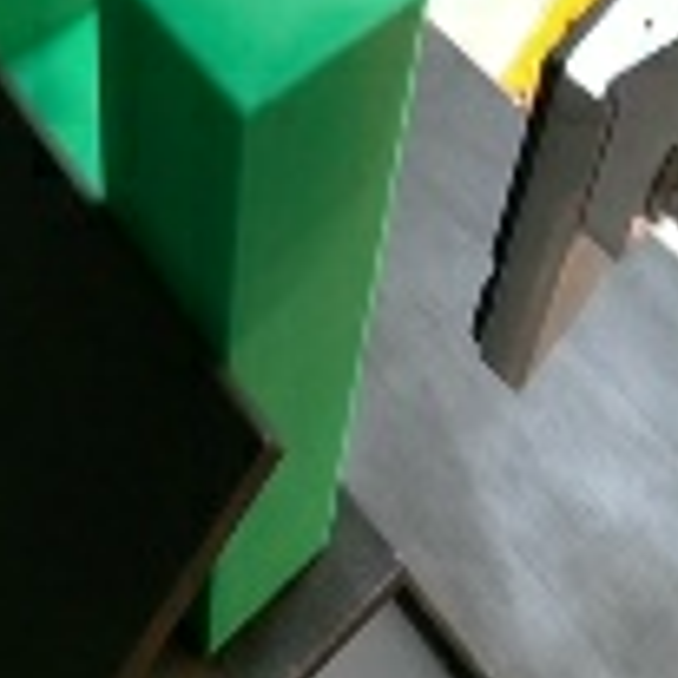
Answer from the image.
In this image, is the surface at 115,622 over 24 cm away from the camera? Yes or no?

no

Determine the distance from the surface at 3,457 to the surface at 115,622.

Estimated: 2.6 cm.

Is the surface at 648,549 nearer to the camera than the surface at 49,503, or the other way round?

The closer one is the surface at 49,503.

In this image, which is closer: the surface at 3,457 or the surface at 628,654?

Should be the surface at 3,457.

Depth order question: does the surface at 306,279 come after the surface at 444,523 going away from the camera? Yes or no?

no

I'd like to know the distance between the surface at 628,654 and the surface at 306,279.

Best guess: 25.8 cm.

